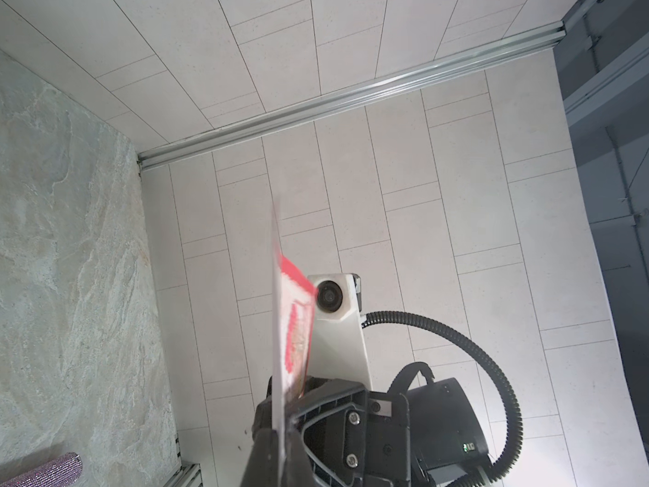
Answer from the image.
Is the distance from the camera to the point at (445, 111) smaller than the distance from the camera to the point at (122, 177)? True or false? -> False.
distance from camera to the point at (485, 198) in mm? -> 696
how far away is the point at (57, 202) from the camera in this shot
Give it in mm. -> 435
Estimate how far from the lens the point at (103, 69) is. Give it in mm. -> 479
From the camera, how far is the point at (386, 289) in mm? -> 688
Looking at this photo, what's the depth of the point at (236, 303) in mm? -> 700
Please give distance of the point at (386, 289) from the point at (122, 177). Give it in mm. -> 607
